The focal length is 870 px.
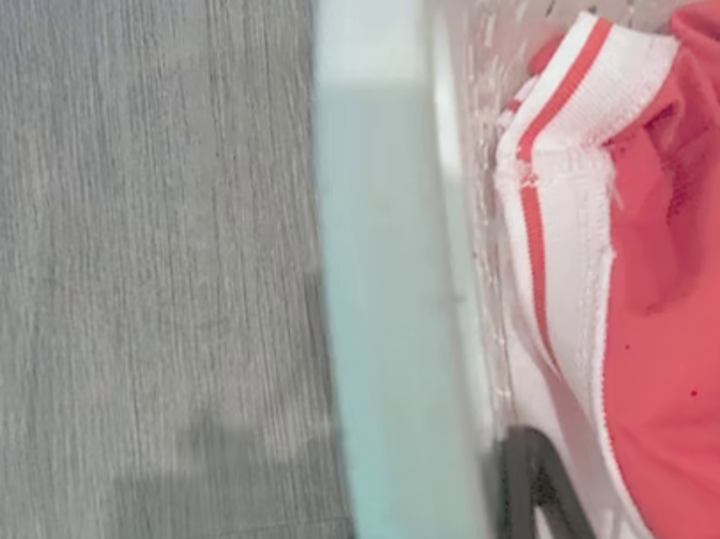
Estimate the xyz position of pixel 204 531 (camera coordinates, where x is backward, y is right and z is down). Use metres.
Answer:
(-0.327, -0.057, 0.097)

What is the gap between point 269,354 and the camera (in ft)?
1.11

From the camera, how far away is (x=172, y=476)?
332 millimetres

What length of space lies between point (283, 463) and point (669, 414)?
19.8 cm

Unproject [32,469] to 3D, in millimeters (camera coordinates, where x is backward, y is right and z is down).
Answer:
(-337, -120, 75)

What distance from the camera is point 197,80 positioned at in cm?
36.1

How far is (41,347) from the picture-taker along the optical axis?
1.135 ft

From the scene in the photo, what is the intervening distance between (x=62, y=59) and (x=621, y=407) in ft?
0.94

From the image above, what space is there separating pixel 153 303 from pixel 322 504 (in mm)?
100

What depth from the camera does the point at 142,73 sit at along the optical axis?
1.194 feet

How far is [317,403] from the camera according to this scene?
1.090ft

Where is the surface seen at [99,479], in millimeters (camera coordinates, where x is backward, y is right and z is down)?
(-334, -95, 79)

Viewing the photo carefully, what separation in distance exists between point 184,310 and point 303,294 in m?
0.04

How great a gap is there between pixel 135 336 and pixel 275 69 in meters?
0.12

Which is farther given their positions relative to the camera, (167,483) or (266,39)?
(266,39)

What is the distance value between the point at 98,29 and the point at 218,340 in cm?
13.3

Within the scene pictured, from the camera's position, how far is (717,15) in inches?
7.06

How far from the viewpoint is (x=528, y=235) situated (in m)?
0.16

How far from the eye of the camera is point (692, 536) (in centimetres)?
15.5
